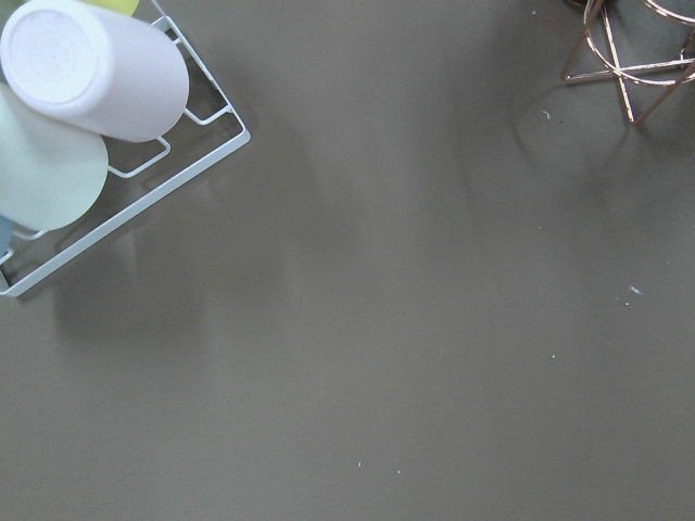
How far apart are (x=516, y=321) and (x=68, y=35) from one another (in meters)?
0.31

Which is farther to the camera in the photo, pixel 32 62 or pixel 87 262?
pixel 87 262

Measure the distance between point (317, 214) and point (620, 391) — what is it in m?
0.24

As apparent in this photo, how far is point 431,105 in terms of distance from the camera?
388mm

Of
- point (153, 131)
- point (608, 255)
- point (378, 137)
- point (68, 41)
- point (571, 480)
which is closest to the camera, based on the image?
point (68, 41)

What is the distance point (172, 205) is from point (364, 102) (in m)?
0.17

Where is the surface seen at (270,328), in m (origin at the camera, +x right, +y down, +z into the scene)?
(-0.056, 0.047, 0.369)

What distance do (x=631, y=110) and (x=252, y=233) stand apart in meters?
0.29

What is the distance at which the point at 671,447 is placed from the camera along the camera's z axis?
0.33 meters

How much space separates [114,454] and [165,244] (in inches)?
6.19

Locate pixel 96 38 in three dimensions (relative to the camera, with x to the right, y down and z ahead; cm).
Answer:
(-12.0, -10.8, 24.0)

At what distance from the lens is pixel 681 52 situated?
37.2cm

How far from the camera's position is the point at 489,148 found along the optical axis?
14.83 inches

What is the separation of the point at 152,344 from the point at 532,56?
1.184ft

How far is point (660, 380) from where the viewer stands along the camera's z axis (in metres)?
0.33

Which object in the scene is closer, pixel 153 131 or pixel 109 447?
pixel 153 131

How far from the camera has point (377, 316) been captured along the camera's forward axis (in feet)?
1.19

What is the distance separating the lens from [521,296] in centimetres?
35.4

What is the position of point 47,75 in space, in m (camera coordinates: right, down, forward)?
(-0.146, -0.091, 0.243)

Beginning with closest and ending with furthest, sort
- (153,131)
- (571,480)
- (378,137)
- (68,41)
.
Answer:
1. (68,41)
2. (153,131)
3. (571,480)
4. (378,137)

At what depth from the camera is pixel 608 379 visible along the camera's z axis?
0.34m

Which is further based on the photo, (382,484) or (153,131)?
(382,484)

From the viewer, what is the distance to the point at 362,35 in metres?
0.41
